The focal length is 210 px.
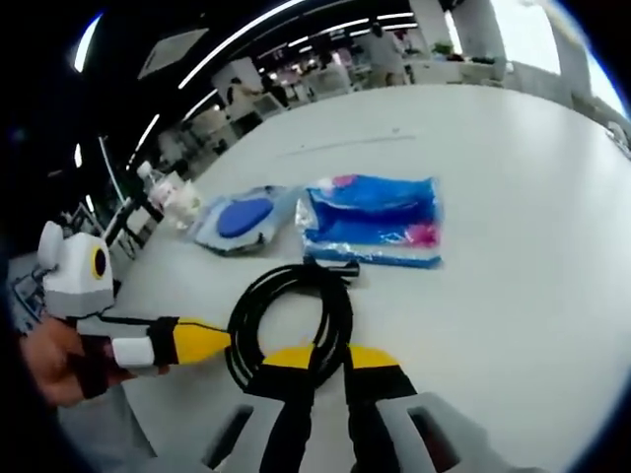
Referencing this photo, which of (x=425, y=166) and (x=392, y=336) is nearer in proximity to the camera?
(x=392, y=336)

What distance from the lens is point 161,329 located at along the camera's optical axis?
0.341 feet

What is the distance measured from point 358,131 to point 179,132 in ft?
17.973

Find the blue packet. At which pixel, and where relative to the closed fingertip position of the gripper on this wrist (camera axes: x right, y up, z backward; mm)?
[375,219], offset (33, 80, -56)

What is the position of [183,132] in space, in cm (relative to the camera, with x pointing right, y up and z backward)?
(-345.2, 277.3, -364.9)

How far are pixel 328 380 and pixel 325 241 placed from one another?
0.121 meters

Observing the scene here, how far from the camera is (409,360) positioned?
4.44 inches

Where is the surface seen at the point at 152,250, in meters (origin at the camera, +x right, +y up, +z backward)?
(-0.466, -0.012, -0.418)

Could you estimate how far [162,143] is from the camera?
338.0 centimetres

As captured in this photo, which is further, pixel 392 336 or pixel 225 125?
pixel 225 125

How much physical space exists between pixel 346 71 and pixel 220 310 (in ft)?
8.730

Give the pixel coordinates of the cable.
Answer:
(286, 310)

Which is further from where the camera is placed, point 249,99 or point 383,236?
point 249,99

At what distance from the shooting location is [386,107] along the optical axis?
44.0 centimetres

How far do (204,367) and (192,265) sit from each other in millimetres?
172

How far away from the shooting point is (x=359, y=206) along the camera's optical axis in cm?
18.7

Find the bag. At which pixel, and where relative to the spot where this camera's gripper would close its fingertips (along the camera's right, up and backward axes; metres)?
(242,219), offset (-0.128, 0.093, -0.147)

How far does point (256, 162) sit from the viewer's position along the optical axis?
0.465 m

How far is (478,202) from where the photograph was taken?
16.7cm

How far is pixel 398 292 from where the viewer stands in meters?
0.147
